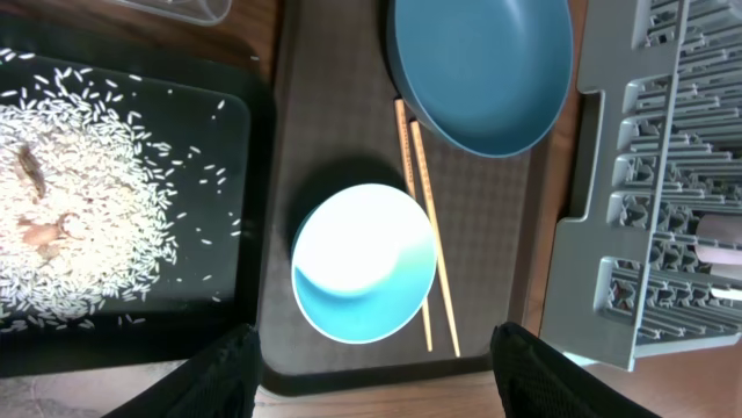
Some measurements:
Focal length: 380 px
Between the bowl located at 364,254 and the black tray located at 189,319, the one closer to the camera is the black tray.
A grasp on the bowl located at 364,254 requires a jaw opening of about 11.5 cm.
